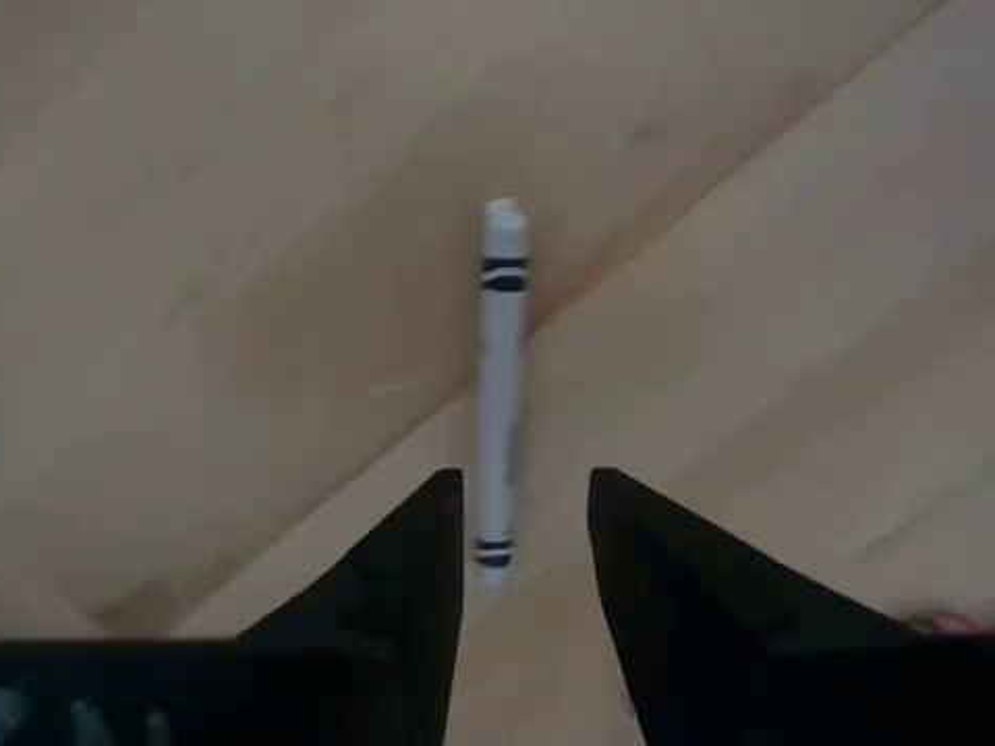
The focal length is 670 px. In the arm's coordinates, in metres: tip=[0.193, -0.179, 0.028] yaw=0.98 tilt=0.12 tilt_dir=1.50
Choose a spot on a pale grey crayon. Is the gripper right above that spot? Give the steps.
Pale grey crayon: at (498, 390)
Going straight down, the gripper lands at: (502, 417)
Offset right in the image ≈ 0.000 m
Offset up in the image ≈ 0.006 m
Image right, in the arm's axes = (cos(yaw), sin(yaw)) = (cos(0.98), sin(0.98)) = (0.557, 0.830)
Image up, in the arm's axes = (-sin(yaw), cos(yaw)) = (-0.830, 0.557)
Move = offset right * image right + offset up * image up = 0.000 * (0.557, 0.830) + 0.006 * (-0.830, 0.557) = (-0.005, 0.003) m
Target = tip + move = (0.193, -0.179) + (-0.005, 0.003) = (0.188, -0.176) m
Length of the move = sqrt((-0.005)^2 + 0.003^2) = 0.006 m
Lined up (within 0.02 m)? 0.006 < 0.02, so yes
